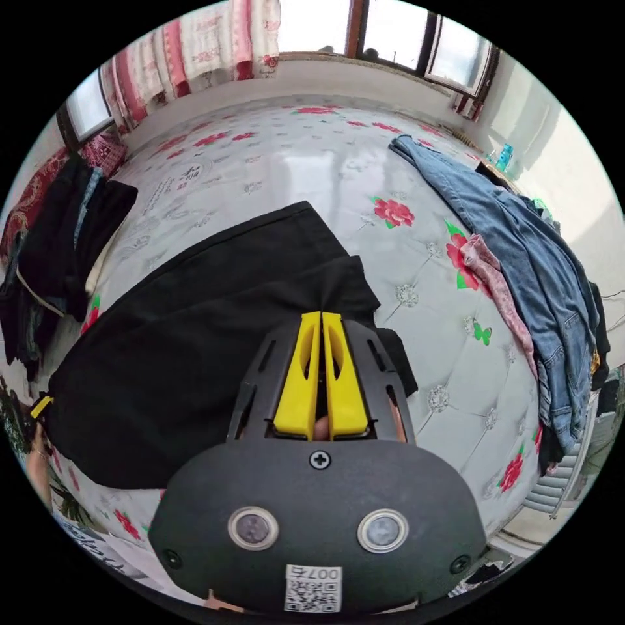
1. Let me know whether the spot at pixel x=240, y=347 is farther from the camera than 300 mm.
Nope
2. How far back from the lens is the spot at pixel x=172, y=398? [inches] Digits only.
6.6
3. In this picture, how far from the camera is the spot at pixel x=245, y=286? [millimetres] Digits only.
211
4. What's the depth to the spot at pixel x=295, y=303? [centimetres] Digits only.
20.5
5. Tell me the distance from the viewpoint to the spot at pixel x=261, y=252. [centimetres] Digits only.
22.8
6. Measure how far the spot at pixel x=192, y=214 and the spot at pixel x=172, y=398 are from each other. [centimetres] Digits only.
31.4
